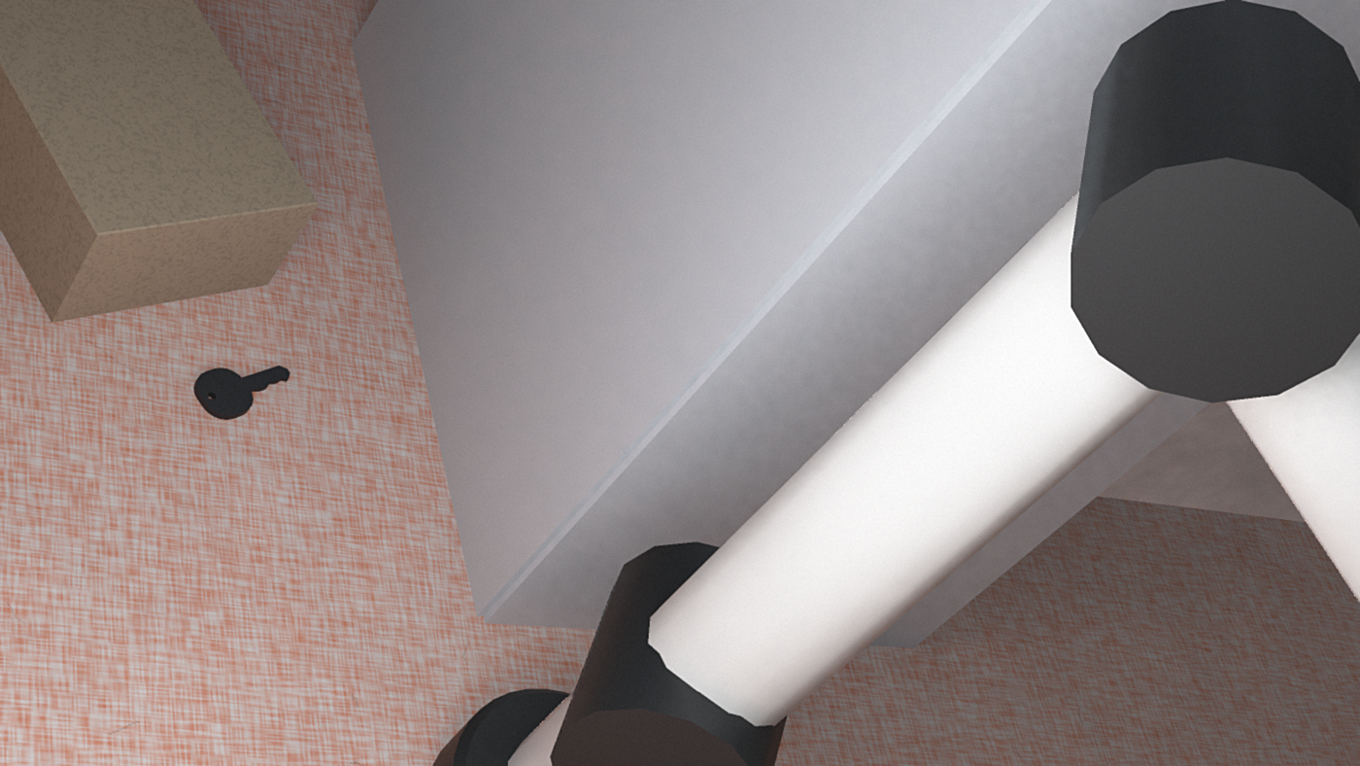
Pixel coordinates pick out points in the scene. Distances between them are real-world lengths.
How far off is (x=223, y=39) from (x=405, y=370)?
22.2 centimetres

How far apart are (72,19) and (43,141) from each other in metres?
0.082

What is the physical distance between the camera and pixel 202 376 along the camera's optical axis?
0.897 m

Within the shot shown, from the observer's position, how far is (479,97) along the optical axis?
0.966 meters

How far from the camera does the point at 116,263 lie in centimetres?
86.2

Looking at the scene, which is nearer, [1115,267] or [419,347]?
[1115,267]

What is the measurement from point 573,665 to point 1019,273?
0.393 m

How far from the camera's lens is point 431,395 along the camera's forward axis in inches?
38.16

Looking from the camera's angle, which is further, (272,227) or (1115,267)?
(272,227)

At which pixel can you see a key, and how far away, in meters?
(233, 390), 0.902 meters

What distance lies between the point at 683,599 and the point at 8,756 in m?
0.265

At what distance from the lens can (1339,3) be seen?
683 mm

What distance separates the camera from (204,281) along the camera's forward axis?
91.9 centimetres

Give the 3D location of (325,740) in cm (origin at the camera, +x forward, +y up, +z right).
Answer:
(82.1, -15.1, -14.9)

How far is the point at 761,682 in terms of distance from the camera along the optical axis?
70.6 cm

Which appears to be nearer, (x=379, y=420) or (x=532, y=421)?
(x=532, y=421)

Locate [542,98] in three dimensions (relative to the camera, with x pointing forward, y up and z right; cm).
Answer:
(91.2, 13.3, -6.4)

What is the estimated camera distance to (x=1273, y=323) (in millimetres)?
543
